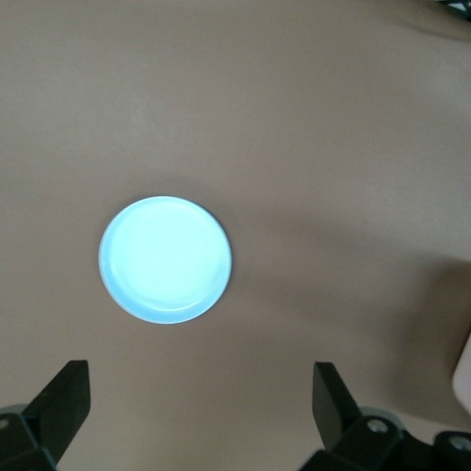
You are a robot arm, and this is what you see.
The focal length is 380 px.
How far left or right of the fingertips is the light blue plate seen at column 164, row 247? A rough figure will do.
left by 8 cm
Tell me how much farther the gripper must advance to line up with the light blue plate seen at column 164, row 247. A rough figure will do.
39 cm
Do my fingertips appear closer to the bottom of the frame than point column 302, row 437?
no
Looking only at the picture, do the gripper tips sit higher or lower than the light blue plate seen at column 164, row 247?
lower
